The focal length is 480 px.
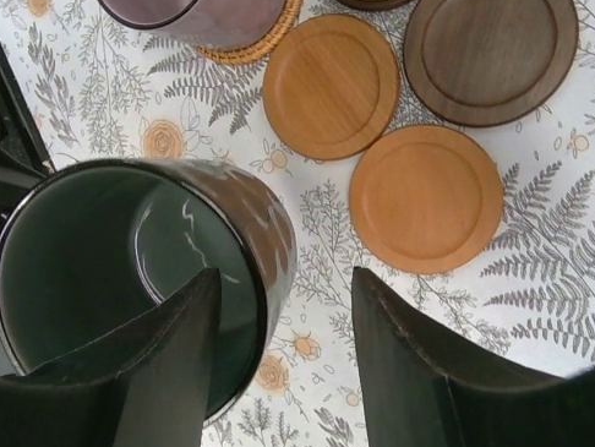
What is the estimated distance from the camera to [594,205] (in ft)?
0.849

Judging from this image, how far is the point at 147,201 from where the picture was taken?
20.1cm

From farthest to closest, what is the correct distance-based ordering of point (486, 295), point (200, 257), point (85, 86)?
point (85, 86) → point (486, 295) → point (200, 257)

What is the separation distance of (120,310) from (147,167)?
0.090m

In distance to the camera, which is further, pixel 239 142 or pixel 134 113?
pixel 134 113

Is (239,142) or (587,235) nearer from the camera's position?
(587,235)

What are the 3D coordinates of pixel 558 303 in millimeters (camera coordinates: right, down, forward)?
(148, 45, 273)

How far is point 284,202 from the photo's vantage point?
1.086ft

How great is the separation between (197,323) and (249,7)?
21.4 centimetres

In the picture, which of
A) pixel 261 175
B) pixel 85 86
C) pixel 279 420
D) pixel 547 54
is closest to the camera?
pixel 547 54

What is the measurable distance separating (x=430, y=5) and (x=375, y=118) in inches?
2.72

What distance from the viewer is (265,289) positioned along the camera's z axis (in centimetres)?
13.6

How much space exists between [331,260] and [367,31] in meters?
0.146

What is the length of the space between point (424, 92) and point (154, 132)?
8.00 inches

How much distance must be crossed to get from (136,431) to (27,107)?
1.413ft

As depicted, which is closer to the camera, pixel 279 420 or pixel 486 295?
pixel 486 295

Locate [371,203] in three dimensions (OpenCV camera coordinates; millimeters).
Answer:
(46, -12, 301)

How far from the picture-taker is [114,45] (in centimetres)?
36.9

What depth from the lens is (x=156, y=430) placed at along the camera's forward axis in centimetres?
7.7

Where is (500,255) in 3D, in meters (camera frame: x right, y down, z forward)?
(0.118, 0.019, 0.281)

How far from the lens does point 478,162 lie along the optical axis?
27.3 centimetres

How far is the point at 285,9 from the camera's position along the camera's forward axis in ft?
0.992

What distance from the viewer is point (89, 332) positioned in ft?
0.599
